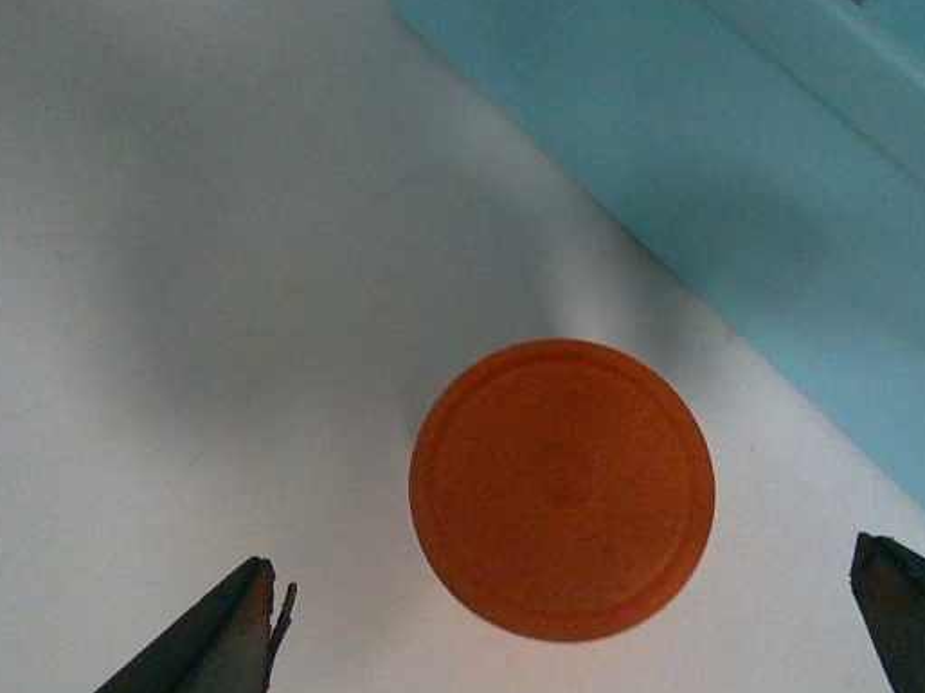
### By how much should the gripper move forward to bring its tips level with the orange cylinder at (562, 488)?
0.011 meters

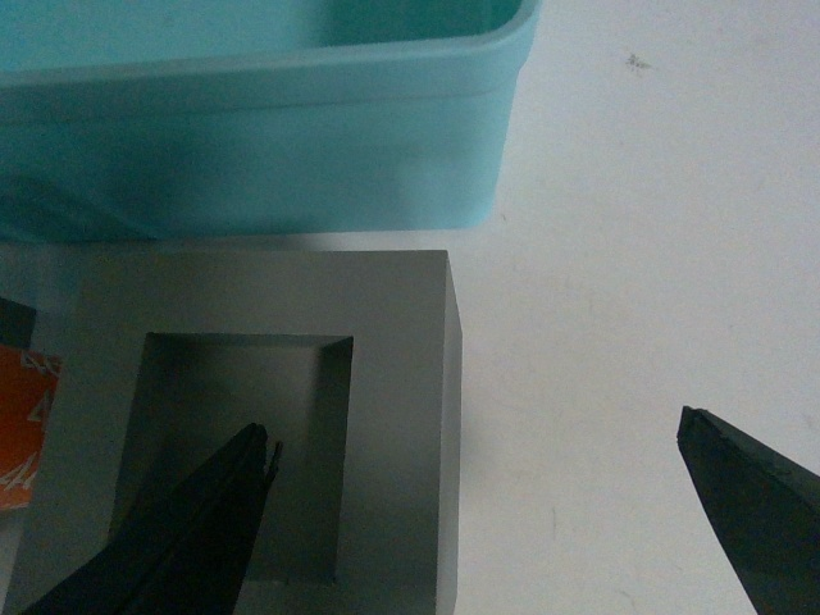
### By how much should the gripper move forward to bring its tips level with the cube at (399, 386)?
0.011 meters

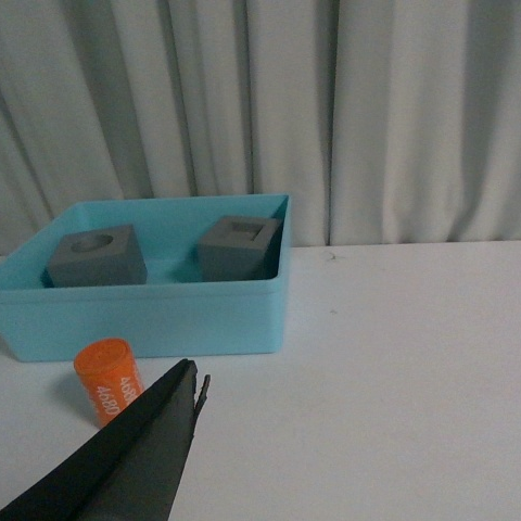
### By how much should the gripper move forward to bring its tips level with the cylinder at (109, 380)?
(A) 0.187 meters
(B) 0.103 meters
A

